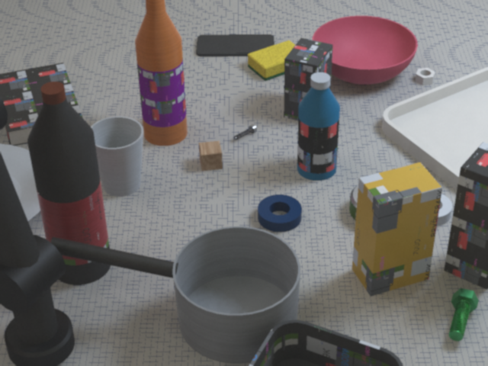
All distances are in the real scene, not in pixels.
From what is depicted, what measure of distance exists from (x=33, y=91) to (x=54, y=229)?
479 millimetres

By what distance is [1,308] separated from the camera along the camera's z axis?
135.9 centimetres

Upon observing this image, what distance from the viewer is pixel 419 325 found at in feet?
4.34

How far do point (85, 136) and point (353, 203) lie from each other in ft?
1.45

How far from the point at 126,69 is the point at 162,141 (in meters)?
0.26

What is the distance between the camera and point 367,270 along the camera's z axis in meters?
1.35

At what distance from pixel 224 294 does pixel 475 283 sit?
36.0 centimetres

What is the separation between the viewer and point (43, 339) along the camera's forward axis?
125.8 cm

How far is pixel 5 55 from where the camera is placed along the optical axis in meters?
1.89

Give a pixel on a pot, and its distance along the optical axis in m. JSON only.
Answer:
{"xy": [219, 285], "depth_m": 1.383}

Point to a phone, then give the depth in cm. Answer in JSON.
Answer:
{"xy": [232, 44], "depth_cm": 189.7}

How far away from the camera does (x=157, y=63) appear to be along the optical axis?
1.55m

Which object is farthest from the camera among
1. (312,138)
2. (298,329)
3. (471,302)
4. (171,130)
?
(171,130)

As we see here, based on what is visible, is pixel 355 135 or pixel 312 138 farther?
pixel 355 135

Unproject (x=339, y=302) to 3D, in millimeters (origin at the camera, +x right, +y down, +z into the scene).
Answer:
(135, 169, 1359)

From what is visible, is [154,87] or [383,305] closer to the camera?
[383,305]

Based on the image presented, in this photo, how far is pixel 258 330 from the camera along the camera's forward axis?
4.065 feet

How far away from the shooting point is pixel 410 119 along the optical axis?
1699mm

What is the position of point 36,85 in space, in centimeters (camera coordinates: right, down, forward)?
(-37.8, -17.8, 175.1)
